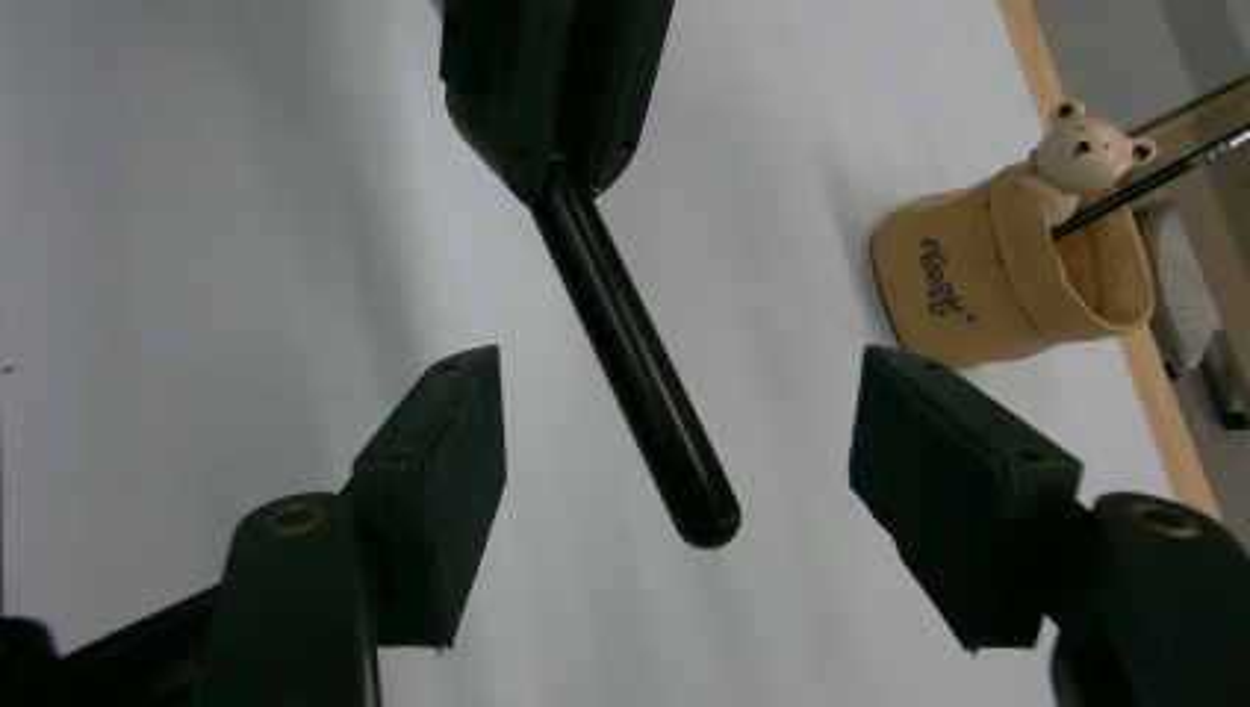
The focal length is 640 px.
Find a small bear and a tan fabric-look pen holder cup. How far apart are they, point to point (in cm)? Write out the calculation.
Small bear: pixel (1083, 157), depth ~ 21.5 cm
Tan fabric-look pen holder cup: pixel (994, 293), depth ~ 24.6 cm
Gap across the image ~ 4.5 cm
Depth gap = 24.6 - 21.5 = 3.1 cm
Straight-line distance = sqrt(gap across the image**2 + depth gap**2) = sqrt(4.5**2 + 3.1**2) = 5.5 cm
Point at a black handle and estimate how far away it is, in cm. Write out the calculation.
Position in the image: (658, 407)
Edge pixels: (605, 368), (662, 342)
Apparent span = sqrt((662 - 605)**2 + (368 - 342)**2) = 63 px
Physical span ~ 1.1 cm
Depth = focal length * physical span / apparent span = 640 * 1.1 / 63 = 11.2 cm
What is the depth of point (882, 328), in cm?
29.1
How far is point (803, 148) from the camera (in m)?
0.298
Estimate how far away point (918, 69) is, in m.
0.362
